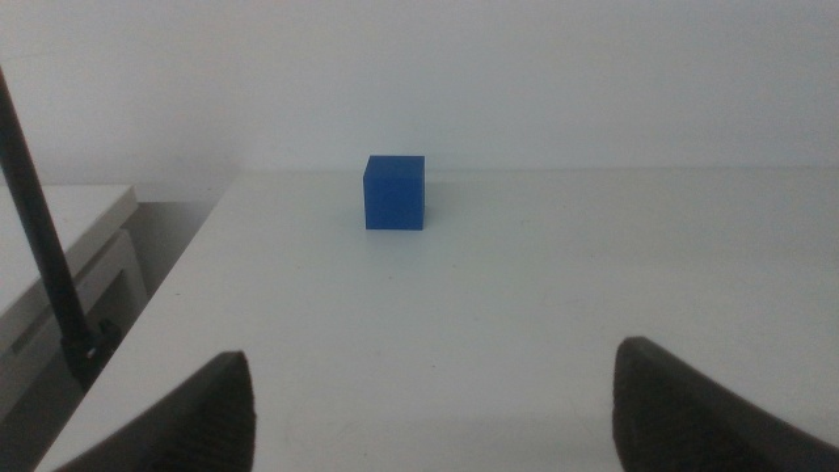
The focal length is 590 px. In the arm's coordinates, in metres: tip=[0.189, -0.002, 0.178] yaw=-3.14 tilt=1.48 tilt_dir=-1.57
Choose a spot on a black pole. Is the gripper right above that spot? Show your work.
Black pole: at (88, 348)
Going straight down, the gripper lands: below the image
Offset right in the image ≈ -0.265 m
Offset up in the image ≈ 0.282 m
Image right, in the arm's axes = (cos(yaw), sin(yaw)) = (cos(-3.14), sin(-3.14)) = (-1.000, -0.002)
Image up, in the arm's axes = (-sin(yaw), cos(yaw)) = (0.002, -1.000)
Move = offset right * image right + offset up * image up = -0.265 * (-1.000, -0.002) + 0.282 * (0.002, -1.000) = (0.266, -0.281) m
Goal = tip + move = (0.189, -0.002) + (0.266, -0.281) = (0.455, -0.283) m
Length of the move = sqrt(0.266^2 + (-0.281)^2) = 0.387 m
Lined up (within 0.02 m)? 0.387 >= 0.02, so no
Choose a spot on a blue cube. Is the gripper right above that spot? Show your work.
Blue cube: at (395, 175)
Going straight down, the gripper lands: below the image
Offset right in the image ≈ -0.026 m
Offset up in the image ≈ 0.384 m
Image right, in the arm's axes = (cos(yaw), sin(yaw)) = (cos(-3.14), sin(-3.14)) = (-1.000, -0.002)
Image up, in the arm's axes = (-sin(yaw), cos(yaw)) = (0.002, -1.000)
Move = offset right * image right + offset up * image up = -0.026 * (-1.000, -0.002) + 0.384 * (0.002, -1.000) = (0.027, -0.384) m
Goal = tip + move = (0.189, -0.002) + (0.027, -0.384) = (0.216, -0.386) m
Length of the move = sqrt(0.027^2 + (-0.384)^2) = 0.385 m
Lined up (within 0.02 m)? 0.385 >= 0.02, so no
